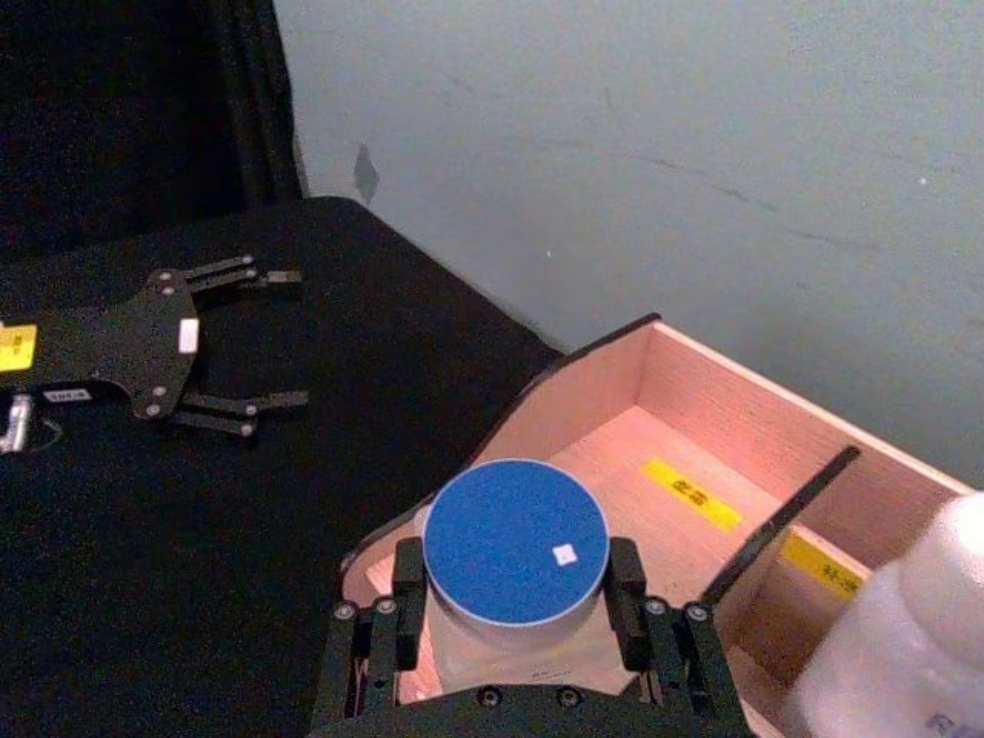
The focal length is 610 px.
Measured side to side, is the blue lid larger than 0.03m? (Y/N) Y.
